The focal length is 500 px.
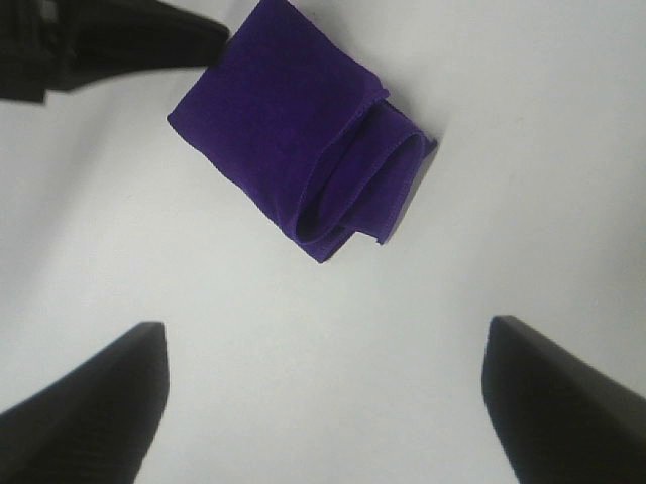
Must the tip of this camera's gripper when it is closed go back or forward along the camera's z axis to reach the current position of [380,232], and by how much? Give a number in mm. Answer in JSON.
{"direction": "forward", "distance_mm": 237}

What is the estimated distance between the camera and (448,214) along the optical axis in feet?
1.159

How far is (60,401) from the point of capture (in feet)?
0.272

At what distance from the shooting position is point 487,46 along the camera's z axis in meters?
0.346

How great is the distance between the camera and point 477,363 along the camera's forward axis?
349 millimetres

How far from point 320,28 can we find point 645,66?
21.7 cm

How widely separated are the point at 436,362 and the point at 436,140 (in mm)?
156

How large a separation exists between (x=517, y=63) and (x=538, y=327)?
0.177 meters

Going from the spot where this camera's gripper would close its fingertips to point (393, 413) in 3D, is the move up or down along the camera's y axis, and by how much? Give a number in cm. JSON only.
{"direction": "down", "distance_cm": 10.5}

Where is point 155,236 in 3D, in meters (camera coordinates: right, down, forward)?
(-0.137, 0.010, 0.416)

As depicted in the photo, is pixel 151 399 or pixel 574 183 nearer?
pixel 151 399

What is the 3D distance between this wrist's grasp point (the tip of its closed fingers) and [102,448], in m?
0.051

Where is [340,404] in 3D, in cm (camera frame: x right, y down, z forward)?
(1.3, 13.4, 37.6)

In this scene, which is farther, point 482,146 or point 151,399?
point 482,146

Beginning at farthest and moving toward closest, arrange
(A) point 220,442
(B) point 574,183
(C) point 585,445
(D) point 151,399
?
1. (A) point 220,442
2. (B) point 574,183
3. (D) point 151,399
4. (C) point 585,445

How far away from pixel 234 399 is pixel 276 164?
0.623 feet

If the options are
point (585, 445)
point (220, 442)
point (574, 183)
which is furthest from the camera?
point (220, 442)

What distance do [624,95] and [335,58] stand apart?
0.611 feet

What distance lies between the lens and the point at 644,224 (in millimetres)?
322

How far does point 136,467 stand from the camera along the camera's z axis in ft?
0.344

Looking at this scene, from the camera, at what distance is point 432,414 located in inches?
14.07

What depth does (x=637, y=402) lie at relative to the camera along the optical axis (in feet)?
0.267

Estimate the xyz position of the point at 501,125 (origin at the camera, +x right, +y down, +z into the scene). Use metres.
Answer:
(0.120, -0.067, 0.344)

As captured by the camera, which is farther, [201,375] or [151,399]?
[201,375]

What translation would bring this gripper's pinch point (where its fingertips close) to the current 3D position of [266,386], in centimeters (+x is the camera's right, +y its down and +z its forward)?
(-4.4, 9.4, 27.1)

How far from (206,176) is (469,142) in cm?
20.2

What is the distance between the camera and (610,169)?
1.072ft
